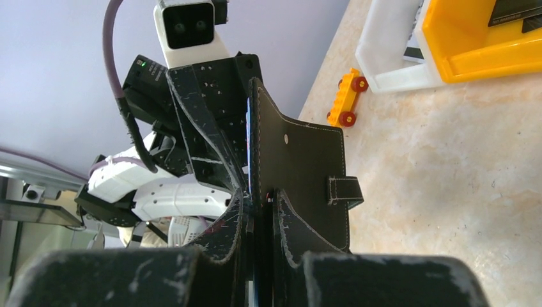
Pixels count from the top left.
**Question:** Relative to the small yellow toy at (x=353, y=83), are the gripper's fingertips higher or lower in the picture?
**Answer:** Lower

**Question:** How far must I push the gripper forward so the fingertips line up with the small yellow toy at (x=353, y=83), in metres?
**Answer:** 0.327 metres

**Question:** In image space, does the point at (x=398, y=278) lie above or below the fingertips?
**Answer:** Below

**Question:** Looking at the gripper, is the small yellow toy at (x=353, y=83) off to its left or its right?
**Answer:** Right

